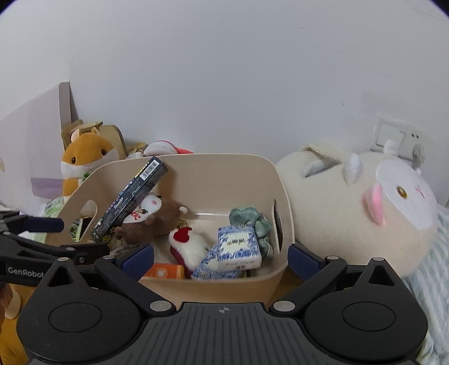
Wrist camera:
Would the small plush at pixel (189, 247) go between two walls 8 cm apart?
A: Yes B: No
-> A
